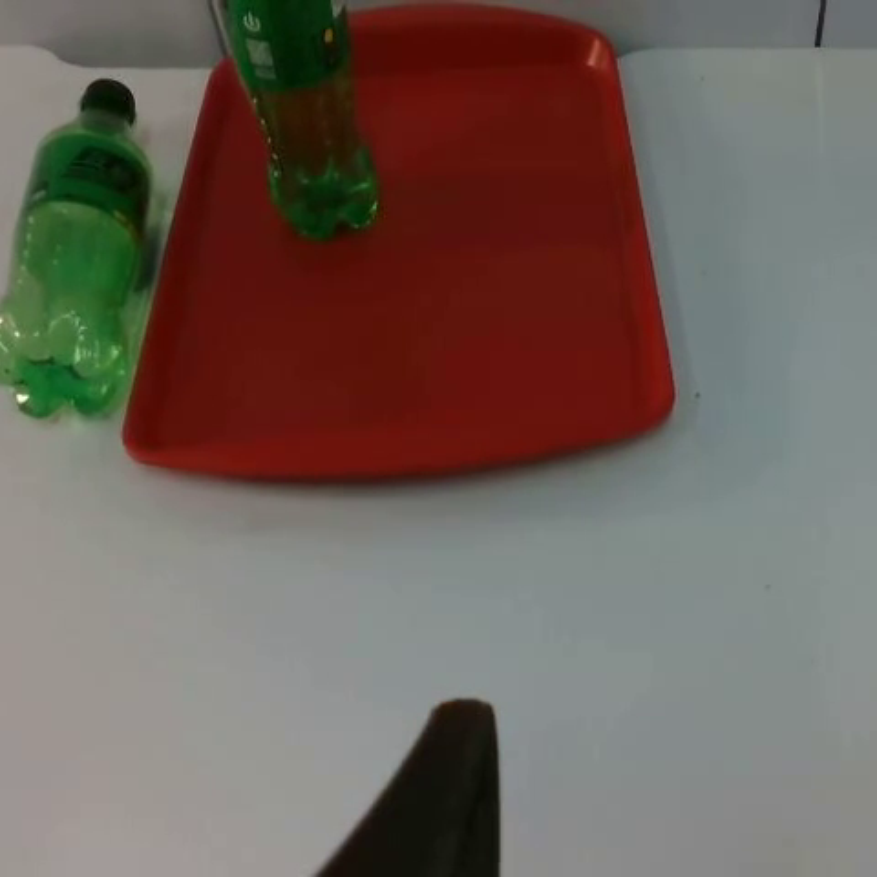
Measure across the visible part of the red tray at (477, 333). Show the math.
Real span ≈ 25.5 cm
Edge pixels: (164, 276), (639, 208)
Span in the image = √((639 - 164)² + (276 - 208)²) = 480 px
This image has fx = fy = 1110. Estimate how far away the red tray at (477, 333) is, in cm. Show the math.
Distance = focal length · real span / span in the image = 1110 · 25.5 / 480 = 59.0 cm
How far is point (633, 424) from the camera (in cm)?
50.2
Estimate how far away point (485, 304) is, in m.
0.572
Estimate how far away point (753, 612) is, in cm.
44.8
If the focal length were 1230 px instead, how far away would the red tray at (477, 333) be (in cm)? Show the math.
Distance = focal length · real span / span in the image = 1230 · 25.5 / 480 = 65.3 cm
